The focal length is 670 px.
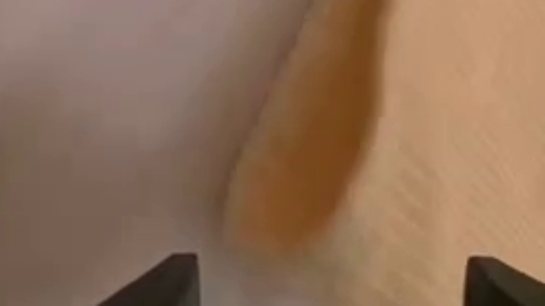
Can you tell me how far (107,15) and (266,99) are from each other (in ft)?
0.12

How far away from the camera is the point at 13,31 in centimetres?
10.4

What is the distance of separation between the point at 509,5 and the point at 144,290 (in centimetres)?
13.5

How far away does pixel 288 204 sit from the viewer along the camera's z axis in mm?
145

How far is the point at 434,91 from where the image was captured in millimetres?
167

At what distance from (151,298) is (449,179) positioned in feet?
0.37

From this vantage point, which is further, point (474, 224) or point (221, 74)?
point (474, 224)

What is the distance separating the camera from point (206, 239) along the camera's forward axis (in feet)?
0.44

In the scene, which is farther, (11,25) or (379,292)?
(379,292)

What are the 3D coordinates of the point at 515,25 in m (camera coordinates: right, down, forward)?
(0.066, -0.035, 0.182)

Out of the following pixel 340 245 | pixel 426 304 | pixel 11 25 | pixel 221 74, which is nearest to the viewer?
pixel 11 25

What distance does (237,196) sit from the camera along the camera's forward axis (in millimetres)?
136

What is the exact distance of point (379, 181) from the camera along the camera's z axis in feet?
0.53

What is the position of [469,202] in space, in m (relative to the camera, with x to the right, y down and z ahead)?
(0.055, 0.014, 0.184)

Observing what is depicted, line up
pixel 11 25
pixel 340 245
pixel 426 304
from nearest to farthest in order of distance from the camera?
pixel 11 25 → pixel 340 245 → pixel 426 304

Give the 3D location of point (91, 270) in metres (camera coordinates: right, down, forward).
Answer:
(-0.033, 0.021, 0.120)

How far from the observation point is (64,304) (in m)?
0.12

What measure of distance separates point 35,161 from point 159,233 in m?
0.03

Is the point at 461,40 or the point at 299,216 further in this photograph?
the point at 461,40

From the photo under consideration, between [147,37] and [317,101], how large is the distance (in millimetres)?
43

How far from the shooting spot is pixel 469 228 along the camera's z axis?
186mm

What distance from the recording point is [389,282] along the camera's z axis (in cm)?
17.0

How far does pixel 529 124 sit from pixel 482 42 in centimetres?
3.5
